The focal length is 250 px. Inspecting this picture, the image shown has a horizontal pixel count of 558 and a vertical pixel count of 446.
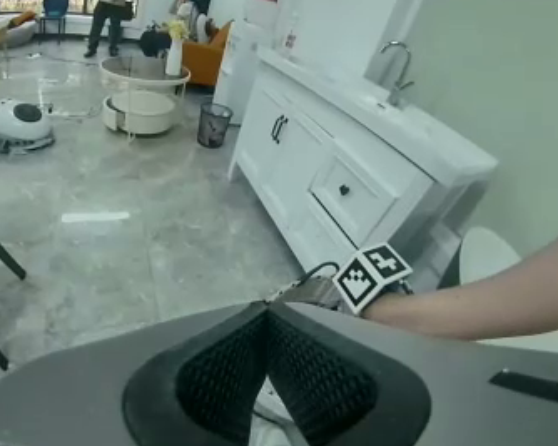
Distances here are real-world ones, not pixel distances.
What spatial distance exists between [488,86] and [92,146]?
7.249ft

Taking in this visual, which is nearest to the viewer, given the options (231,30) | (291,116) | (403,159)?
(403,159)

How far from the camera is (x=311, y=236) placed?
993 millimetres

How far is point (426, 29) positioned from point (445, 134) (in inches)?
24.82

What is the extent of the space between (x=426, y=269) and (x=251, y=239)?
0.864 metres

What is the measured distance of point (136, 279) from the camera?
92.5cm

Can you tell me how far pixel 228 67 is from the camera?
1839 millimetres

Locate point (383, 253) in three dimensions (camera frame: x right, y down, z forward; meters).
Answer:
(0.160, 0.049, 0.380)

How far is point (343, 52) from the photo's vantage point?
125.7 centimetres

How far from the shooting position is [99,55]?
2601 mm

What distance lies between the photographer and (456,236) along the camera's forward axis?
1.086m

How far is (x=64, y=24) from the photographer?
2.561 meters

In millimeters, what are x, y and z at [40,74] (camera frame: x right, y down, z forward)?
(-2581, -1510, 1755)

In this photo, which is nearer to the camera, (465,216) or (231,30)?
(465,216)

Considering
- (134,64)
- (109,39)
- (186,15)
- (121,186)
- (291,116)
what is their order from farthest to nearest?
(109,39) → (186,15) → (134,64) → (121,186) → (291,116)

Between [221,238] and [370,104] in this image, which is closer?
[370,104]

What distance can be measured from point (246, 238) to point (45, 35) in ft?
16.725

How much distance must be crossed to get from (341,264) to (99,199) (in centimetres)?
117.3

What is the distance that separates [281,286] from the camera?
1157 mm

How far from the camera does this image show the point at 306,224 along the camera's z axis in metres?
1.008

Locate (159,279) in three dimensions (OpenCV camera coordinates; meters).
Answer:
(-0.479, 0.242, 0.966)

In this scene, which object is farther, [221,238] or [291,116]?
[221,238]

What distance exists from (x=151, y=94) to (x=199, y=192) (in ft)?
2.902
